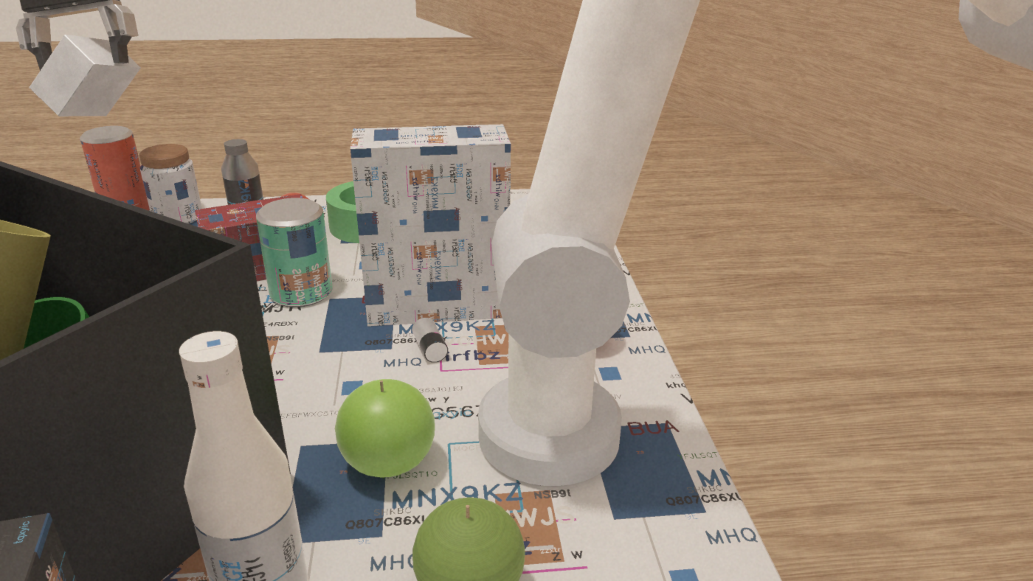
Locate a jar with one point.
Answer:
[170, 181]

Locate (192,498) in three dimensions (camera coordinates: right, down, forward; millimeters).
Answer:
(-187, 120, 448)

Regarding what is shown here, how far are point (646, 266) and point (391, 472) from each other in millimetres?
1747

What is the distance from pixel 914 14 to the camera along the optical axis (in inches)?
103.82

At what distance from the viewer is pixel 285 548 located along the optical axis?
481 mm

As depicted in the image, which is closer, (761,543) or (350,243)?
(761,543)

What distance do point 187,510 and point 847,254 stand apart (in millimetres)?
2225

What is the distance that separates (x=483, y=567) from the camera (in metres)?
0.508

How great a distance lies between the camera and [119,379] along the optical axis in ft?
1.606

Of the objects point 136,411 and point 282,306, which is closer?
point 136,411

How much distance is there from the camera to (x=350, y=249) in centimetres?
103.4

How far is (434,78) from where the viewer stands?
4123mm

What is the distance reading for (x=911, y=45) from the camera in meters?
2.674

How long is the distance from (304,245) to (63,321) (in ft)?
0.988

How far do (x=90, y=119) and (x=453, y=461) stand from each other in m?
3.436

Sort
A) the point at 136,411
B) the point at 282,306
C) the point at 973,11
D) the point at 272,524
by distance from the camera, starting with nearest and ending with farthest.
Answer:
the point at 272,524 → the point at 136,411 → the point at 973,11 → the point at 282,306

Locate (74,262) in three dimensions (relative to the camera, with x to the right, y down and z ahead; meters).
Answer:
(-0.393, -0.025, 0.688)

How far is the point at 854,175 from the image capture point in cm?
297.0
